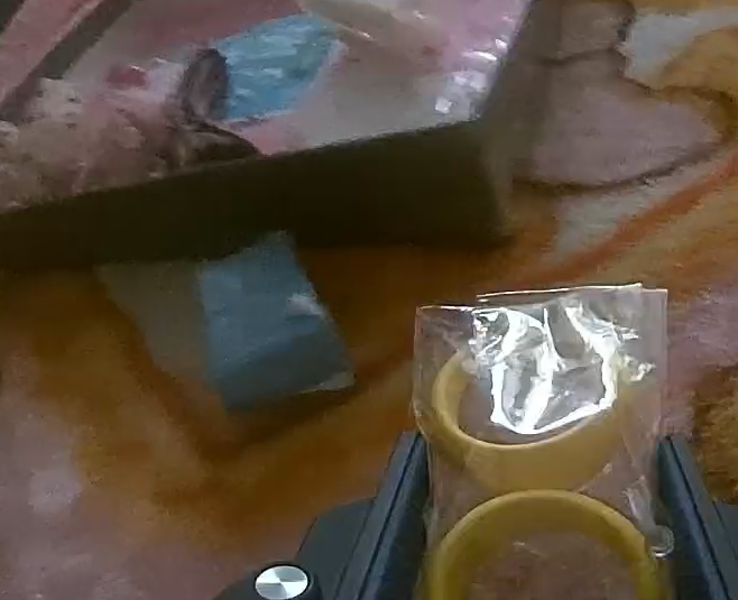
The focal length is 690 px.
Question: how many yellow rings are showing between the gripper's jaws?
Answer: two

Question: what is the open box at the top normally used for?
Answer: holding and storing things

Question: Report the depth value at point 15,457. Measure in millimeters. Just the number.
Answer: 202

Question: Compute the depth of point 384,598 in camera coordinates. Measure in millimeters. Just the number.
Answer: 81

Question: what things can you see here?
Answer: there's a clear plastic packet with yellow rings in the gripper, a small blue packet on a patterned cloth, and an open box with assorted items in it.

Question: Need the closer of the small blue box @ 269,332 and point 405,293 to the camera.
Answer: small blue box @ 269,332

